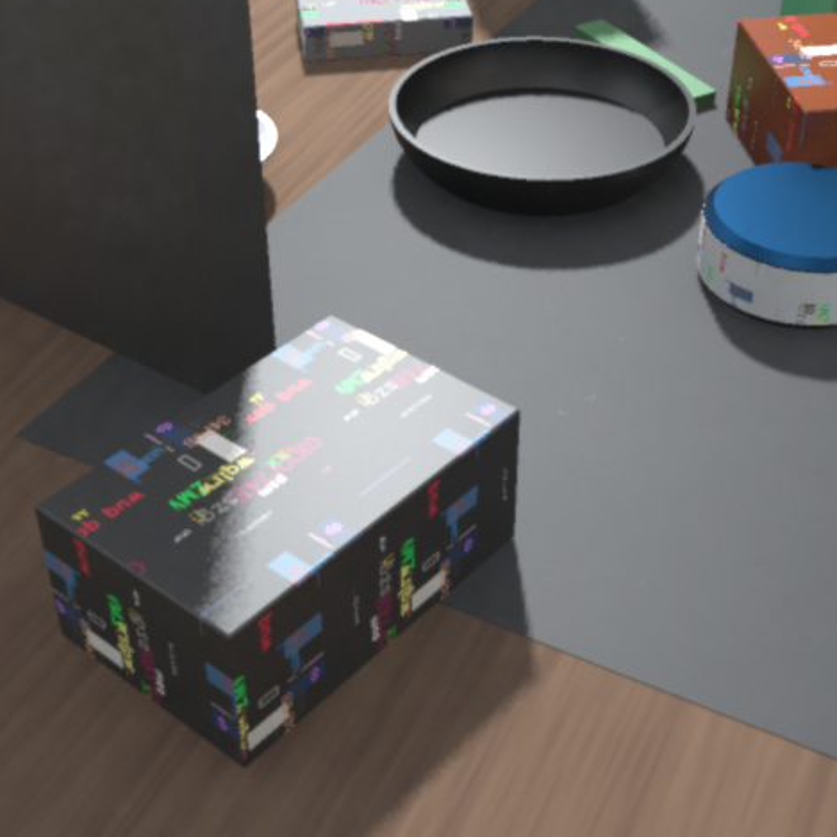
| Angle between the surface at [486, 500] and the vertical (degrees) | 0 |
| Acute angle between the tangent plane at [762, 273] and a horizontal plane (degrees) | 90 |
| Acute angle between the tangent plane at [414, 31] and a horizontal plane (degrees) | 90 |
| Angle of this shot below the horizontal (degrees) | 39 |
